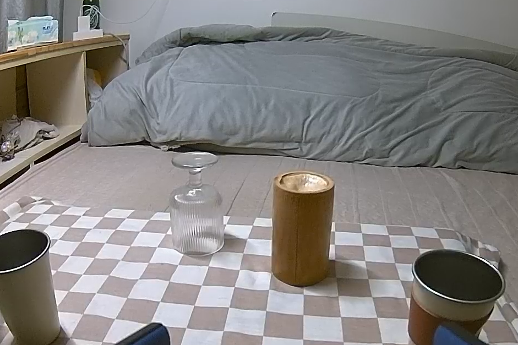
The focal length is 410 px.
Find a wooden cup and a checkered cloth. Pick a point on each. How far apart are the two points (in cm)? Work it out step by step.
Wooden cup: pixel (303, 228), depth ≈ 44.7 cm
Checkered cloth: pixel (242, 316), depth ≈ 42.0 cm
Difference in the image plane ≈ 11.2 cm
Depth difference = 44.7 - 42.0 = 2.7 cm
Total distance = √(difference in the image plane² + depth difference²) = √(11.2² + 2.7²) = 11.5 cm
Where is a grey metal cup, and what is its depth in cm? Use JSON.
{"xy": [17, 287], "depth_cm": 29.4}
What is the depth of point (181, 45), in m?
1.29
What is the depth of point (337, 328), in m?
0.41
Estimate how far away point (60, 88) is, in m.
1.12
